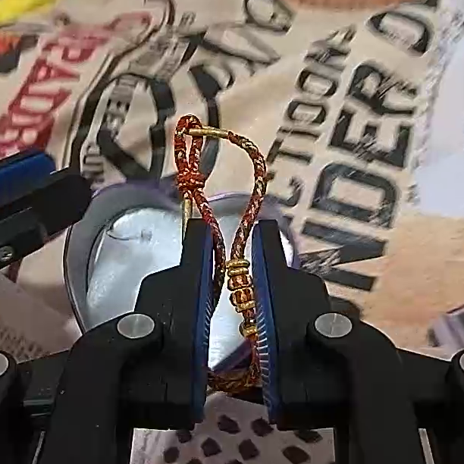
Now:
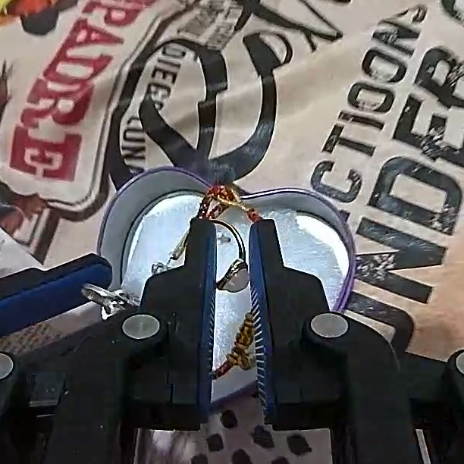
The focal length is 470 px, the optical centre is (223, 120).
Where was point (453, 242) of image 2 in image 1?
[392, 235]
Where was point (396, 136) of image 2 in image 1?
[331, 145]
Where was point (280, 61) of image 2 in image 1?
[223, 86]
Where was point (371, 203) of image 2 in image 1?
[313, 206]
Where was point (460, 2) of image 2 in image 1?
[387, 21]
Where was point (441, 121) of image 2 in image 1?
[373, 129]
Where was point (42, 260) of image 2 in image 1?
[14, 278]
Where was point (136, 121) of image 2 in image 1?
[95, 147]
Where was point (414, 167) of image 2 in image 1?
[350, 170]
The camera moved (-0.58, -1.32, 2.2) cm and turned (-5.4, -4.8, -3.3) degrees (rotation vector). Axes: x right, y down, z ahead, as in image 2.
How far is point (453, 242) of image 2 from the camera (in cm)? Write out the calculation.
In image 1: (392, 235)
Lens distortion: too large to triangulate
Estimated depth ~ 17.9 cm
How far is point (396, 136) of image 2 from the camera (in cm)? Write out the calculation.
In image 1: (331, 145)
Lens distortion: too large to triangulate
Estimated depth ~ 20.5 cm
